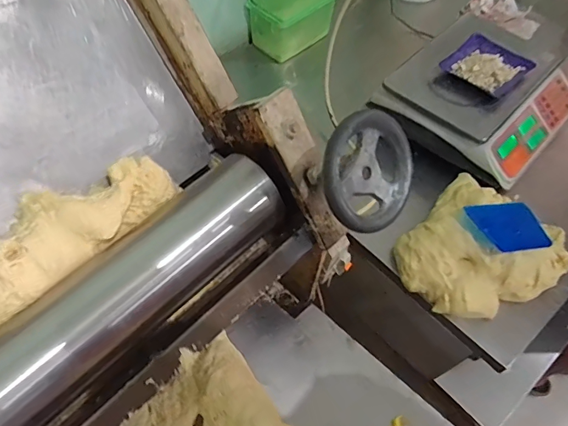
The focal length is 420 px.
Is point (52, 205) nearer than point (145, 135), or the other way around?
point (52, 205)

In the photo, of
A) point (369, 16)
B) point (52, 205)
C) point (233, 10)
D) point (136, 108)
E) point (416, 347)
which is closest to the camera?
point (52, 205)

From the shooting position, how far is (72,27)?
52.8 centimetres

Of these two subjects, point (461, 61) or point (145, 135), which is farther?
point (461, 61)

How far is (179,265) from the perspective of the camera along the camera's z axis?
0.47 m

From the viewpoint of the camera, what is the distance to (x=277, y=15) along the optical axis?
995 mm

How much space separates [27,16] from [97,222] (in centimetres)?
24.8

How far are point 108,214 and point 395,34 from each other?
3.160ft

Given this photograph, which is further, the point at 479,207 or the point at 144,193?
the point at 479,207

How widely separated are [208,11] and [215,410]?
0.84 meters

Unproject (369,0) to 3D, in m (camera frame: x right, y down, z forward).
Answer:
(0.216, -0.537, 1.170)

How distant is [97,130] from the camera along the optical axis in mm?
549

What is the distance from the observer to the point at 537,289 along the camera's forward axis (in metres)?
0.70

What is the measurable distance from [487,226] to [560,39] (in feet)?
2.41

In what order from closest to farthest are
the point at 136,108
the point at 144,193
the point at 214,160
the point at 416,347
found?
1. the point at 144,193
2. the point at 136,108
3. the point at 214,160
4. the point at 416,347

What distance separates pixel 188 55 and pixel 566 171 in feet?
3.10

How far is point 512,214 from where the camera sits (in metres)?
0.72

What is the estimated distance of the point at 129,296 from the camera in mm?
447

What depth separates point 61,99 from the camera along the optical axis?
20.60 inches

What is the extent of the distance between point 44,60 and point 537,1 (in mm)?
1964

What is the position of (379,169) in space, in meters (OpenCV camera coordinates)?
(0.103, -0.045, 0.471)

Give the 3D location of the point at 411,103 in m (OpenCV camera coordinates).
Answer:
(0.247, -0.208, 0.867)

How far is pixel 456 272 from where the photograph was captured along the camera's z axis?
69.3 cm
